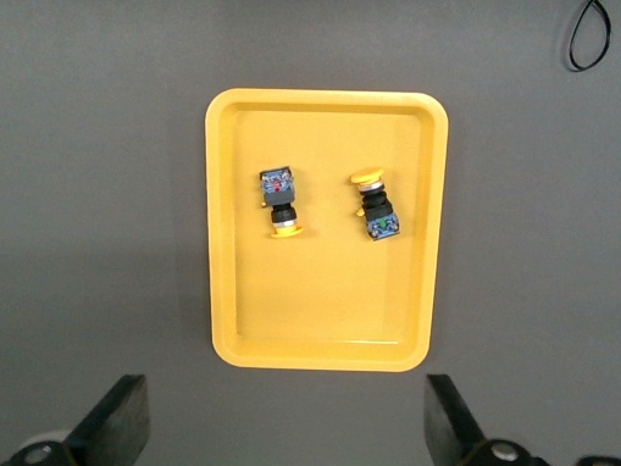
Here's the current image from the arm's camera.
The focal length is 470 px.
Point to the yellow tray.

(x=433, y=223)

